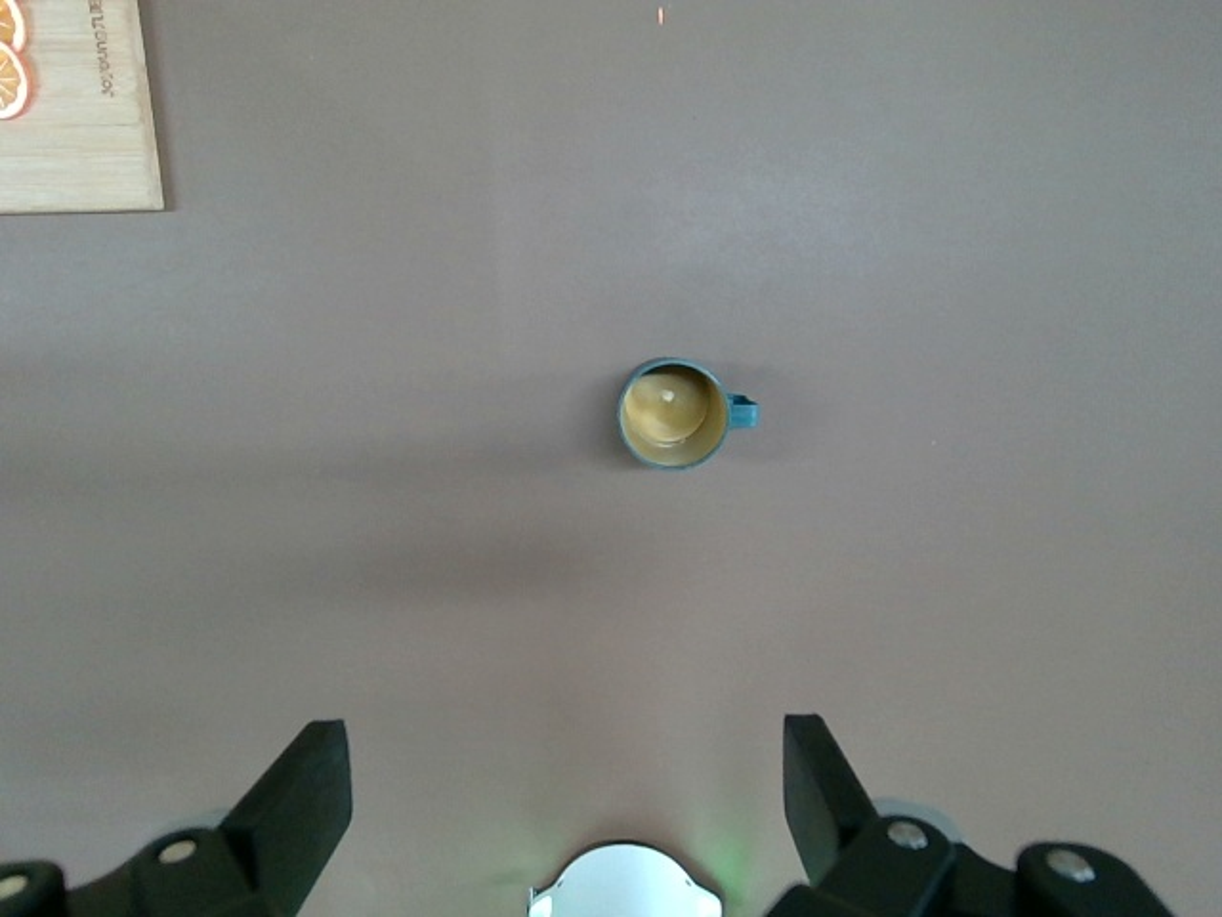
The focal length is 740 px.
[request] Wider than 40 mm? I mean the cup at pixel (676,411). Format: JSON
[reply] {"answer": true}
